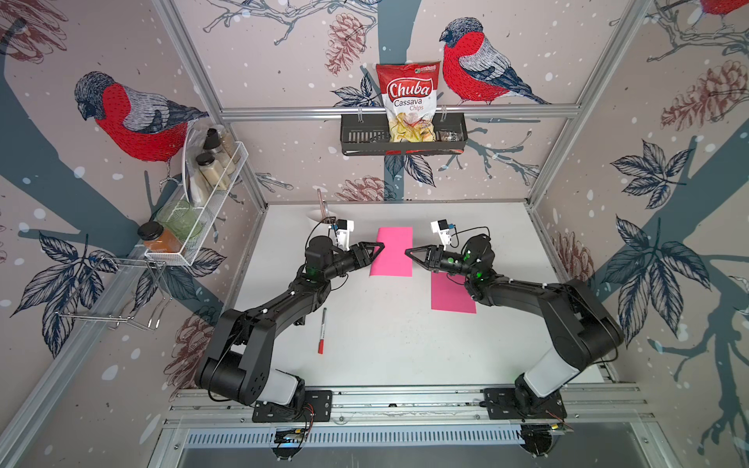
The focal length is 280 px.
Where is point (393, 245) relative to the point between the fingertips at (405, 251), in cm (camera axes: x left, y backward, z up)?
3.3, -1.0, 1.8
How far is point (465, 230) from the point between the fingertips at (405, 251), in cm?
17.7
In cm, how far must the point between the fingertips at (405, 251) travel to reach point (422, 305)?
23.5
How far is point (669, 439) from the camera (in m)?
0.70
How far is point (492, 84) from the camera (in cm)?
91.8
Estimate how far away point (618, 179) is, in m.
0.82
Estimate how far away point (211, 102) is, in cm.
89.9
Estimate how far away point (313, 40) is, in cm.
81.4
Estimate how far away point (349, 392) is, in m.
0.78
